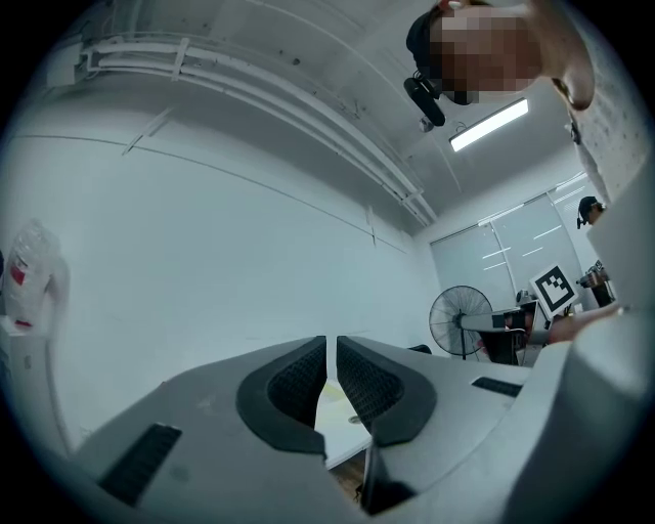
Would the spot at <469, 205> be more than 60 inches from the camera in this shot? yes
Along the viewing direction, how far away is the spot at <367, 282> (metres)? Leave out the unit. 1.515
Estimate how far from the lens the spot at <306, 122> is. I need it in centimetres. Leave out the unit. 110.3
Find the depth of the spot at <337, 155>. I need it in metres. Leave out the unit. 2.136
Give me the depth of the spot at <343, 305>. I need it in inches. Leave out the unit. 47.9
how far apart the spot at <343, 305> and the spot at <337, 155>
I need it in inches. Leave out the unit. 87.5
